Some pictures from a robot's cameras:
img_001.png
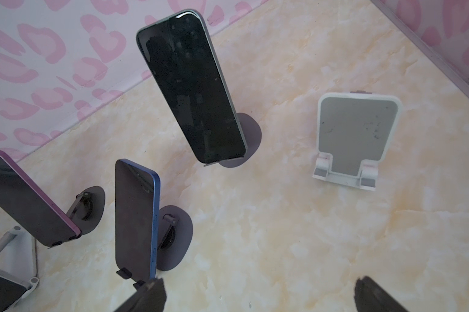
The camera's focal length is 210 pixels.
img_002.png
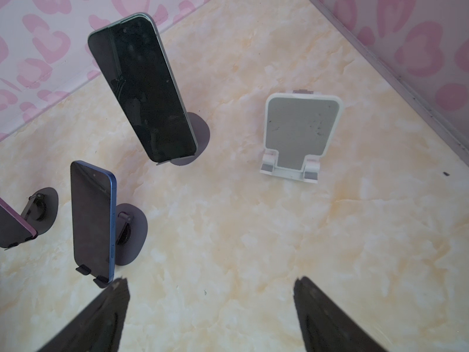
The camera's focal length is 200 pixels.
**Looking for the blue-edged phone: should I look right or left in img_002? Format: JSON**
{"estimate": "left"}

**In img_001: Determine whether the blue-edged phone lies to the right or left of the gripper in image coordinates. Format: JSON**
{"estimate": "left"}

